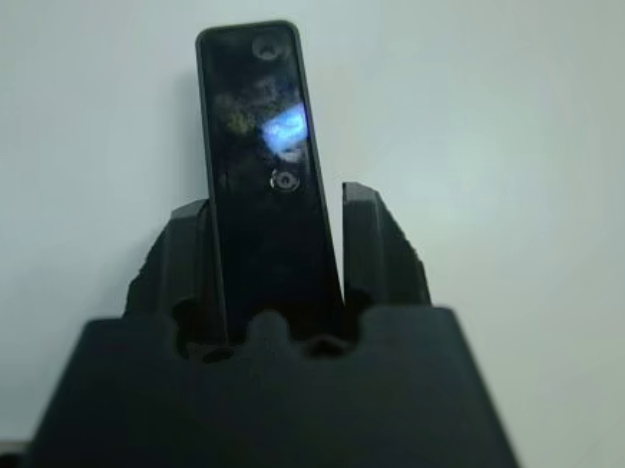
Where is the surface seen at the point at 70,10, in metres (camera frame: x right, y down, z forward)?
(-0.076, -0.070, 0.126)

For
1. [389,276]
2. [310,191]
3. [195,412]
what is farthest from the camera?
[310,191]

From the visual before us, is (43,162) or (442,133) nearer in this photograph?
(43,162)

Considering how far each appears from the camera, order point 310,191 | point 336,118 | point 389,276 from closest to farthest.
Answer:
point 389,276
point 310,191
point 336,118

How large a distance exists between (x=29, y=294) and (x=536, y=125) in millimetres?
169

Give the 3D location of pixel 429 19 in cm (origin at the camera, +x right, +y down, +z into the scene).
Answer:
(3.9, -7.3, 14.5)

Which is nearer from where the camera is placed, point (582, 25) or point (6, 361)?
point (6, 361)

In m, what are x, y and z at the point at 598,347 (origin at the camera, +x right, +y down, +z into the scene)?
(0.091, 0.036, 0.144)

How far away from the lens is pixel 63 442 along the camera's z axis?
47 millimetres

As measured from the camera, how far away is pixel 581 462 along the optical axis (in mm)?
139

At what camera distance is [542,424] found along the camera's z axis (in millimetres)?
138

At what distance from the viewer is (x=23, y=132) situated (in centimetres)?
12.1

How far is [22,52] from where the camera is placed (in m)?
0.123

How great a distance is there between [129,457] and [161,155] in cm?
9.9

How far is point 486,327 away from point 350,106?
82 millimetres

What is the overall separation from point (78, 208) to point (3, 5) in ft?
0.227

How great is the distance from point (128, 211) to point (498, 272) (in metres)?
0.117

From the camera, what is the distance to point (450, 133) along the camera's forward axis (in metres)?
0.143

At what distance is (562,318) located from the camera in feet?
0.469

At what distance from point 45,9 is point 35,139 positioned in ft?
0.138

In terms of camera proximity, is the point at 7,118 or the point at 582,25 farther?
the point at 582,25

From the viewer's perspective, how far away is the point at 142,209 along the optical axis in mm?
125

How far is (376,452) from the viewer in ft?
0.156
